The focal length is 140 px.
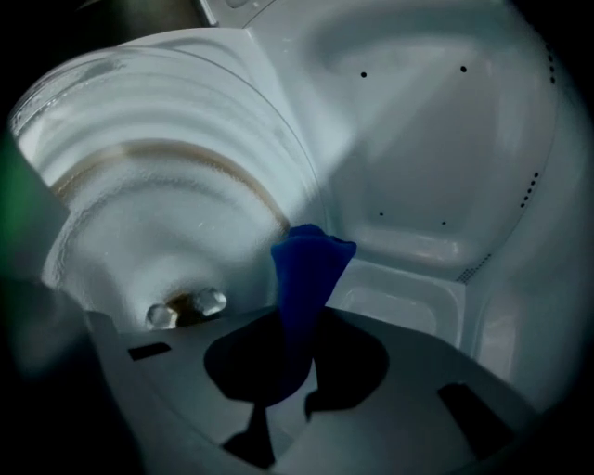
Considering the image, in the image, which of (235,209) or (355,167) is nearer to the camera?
(235,209)

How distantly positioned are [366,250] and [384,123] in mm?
153

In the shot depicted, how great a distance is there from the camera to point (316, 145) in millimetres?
106

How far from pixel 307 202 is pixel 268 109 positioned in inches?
3.20

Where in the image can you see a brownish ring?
(187, 151)

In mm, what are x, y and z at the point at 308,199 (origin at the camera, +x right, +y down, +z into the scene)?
(9, -34, 126)

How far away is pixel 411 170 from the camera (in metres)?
0.088

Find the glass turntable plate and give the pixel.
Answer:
[157,185]

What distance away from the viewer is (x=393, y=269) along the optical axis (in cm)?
17.5

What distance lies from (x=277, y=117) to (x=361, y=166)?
81 millimetres

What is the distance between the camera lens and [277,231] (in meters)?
0.108

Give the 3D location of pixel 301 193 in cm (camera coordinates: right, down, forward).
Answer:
(0.2, -3.8, 11.8)

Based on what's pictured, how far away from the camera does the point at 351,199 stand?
142 millimetres

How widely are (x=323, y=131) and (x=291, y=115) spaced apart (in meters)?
0.028

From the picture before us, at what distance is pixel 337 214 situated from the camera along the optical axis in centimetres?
15.8

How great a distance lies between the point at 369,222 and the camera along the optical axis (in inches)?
6.11

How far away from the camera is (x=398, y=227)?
138 millimetres

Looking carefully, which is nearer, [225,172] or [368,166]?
[225,172]

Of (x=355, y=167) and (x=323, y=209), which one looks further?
(x=323, y=209)
